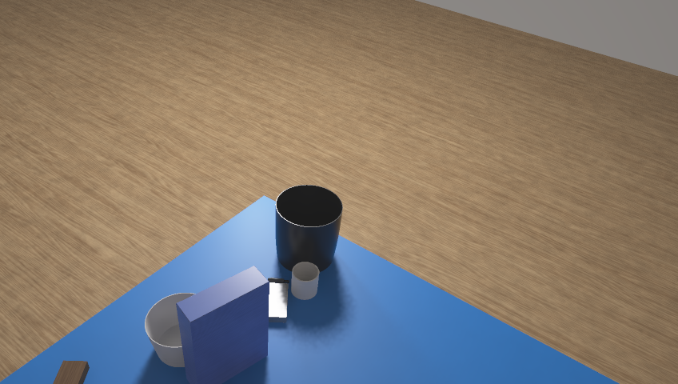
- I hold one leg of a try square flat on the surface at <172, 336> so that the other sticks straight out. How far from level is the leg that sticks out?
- ~90 degrees.
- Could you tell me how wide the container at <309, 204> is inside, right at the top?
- ~128 mm.
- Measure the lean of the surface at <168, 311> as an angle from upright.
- ~9 degrees.
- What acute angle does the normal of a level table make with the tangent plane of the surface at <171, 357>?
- ~9 degrees.
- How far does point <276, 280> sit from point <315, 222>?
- ~164 mm.
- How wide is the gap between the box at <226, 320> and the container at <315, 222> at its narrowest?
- ~168 mm.
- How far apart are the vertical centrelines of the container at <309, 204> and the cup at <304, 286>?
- ~99 mm.
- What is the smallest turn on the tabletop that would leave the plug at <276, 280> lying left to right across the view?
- ~3 degrees.
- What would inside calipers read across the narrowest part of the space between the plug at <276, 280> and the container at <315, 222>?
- ~27 mm.
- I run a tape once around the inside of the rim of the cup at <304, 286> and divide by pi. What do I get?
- ~46 mm.
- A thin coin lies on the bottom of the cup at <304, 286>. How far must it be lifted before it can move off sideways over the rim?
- ~45 mm.
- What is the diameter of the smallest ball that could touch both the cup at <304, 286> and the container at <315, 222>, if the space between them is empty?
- ~10 mm.
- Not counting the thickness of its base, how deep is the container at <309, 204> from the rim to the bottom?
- ~127 mm.
